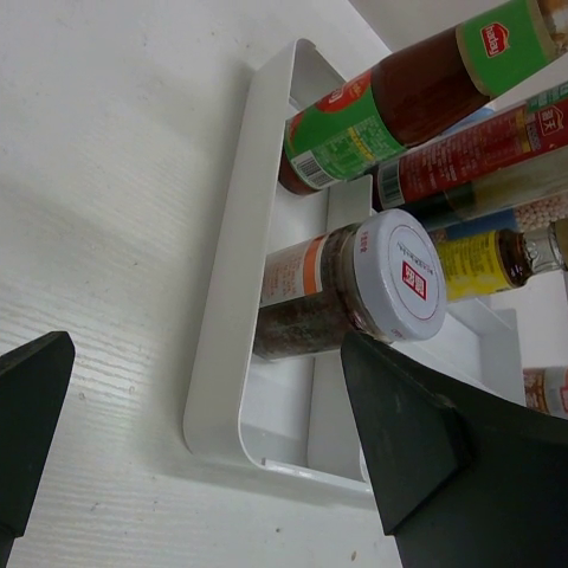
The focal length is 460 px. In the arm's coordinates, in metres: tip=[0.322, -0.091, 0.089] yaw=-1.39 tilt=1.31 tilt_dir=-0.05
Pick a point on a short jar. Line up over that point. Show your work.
Short jar: pixel (347, 290)
Going straight down, the gripper lands at: (96, 372)
Offset right in the image ≈ 0.074 m
Offset up in the image ≈ 0.033 m
Image right, in the arm's axes = (cos(yaw), sin(yaw)) = (cos(-1.39), sin(-1.39)) = (0.180, -0.984)
Image up, in the arm's axes = (-sin(yaw), cos(yaw)) = (0.984, 0.180)
Move = offset right * image right + offset up * image up = 0.074 * (0.180, -0.984) + 0.033 * (0.984, 0.180) = (0.046, -0.067) m
Target = tip + move = (0.322, -0.091) + (0.046, -0.067) = (0.368, -0.158) m
Length of the move = sqrt(0.046^2 + (-0.067)^2) = 0.081 m
Lined up to begin with (within 0.02 m)? 0.081 >= 0.02, so no
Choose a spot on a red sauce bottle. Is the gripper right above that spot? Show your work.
Red sauce bottle: pixel (382, 107)
Going straight down, the gripper lands at: (96, 372)
Offset right in the image ≈ 0.107 m
Offset up in the image ≈ 0.143 m
Image right, in the arm's axes = (cos(yaw), sin(yaw)) = (cos(-1.39), sin(-1.39)) = (0.180, -0.984)
Image up, in the arm's axes = (-sin(yaw), cos(yaw)) = (0.984, 0.180)
Move = offset right * image right + offset up * image up = 0.107 * (0.180, -0.984) + 0.143 * (0.984, 0.180) = (0.160, -0.080) m
Target = tip + move = (0.322, -0.091) + (0.160, -0.080) = (0.482, -0.171) m
Length of the move = sqrt(0.160^2 + (-0.080)^2) = 0.179 m
Lined up (within 0.02 m)? 0.179 >= 0.02, so no
